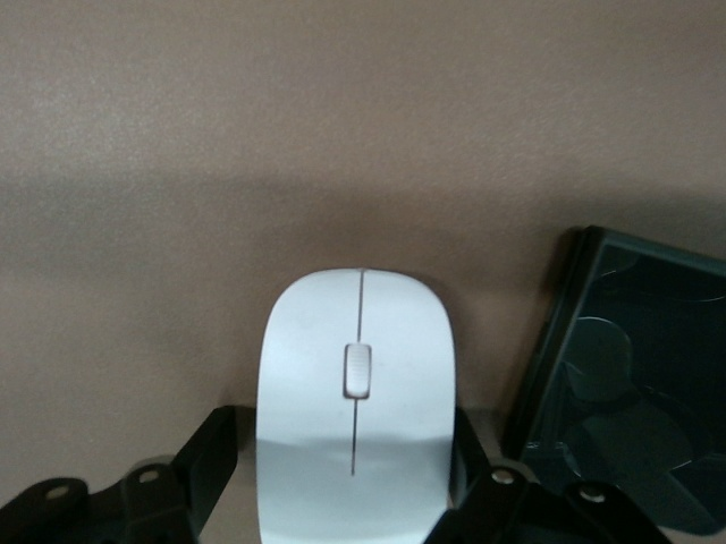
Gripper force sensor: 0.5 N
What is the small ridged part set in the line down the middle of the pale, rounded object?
A scroll wheel
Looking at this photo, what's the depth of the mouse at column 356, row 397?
~11.5 centimeters.
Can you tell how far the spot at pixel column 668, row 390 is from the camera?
~12.8 centimeters.
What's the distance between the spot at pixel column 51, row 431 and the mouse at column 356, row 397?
~11.0 centimeters.
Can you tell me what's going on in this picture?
A white computer mouse sits on a plain brownish surface, between the two black fingers of a gripper. To its right is a dark, glossy, flat-topped object with straight edges. Soft shadows fall across the surface.
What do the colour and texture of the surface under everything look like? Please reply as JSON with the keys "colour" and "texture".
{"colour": "brownish beige", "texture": "mostly smooth, with a fine grain"}
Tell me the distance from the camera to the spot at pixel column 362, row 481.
~11.7 centimeters.
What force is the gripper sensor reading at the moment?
0.5 N
